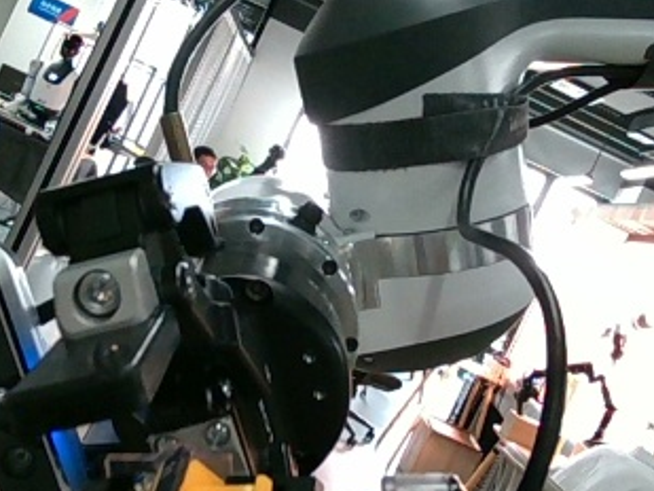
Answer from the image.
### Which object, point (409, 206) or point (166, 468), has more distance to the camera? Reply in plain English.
Comparing point (166, 468) and point (409, 206), the more distant object is point (409, 206).

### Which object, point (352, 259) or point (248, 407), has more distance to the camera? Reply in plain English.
Comparing point (248, 407) and point (352, 259), the more distant object is point (352, 259).

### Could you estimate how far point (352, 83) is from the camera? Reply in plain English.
Point (352, 83) sits 35.9 cm from the camera.

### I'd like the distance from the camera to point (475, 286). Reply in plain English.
From the viewpoint of this photo, point (475, 286) is 37.2 cm away.

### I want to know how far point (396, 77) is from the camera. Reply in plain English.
The estimated depth of point (396, 77) from the camera is 35.4 cm.

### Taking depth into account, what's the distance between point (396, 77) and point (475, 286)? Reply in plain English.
As the crow flies, point (396, 77) to point (475, 286) is 10.0 cm.

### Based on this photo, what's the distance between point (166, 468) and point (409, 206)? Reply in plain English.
distance from point (166, 468) to point (409, 206) is roughly 23.9 cm

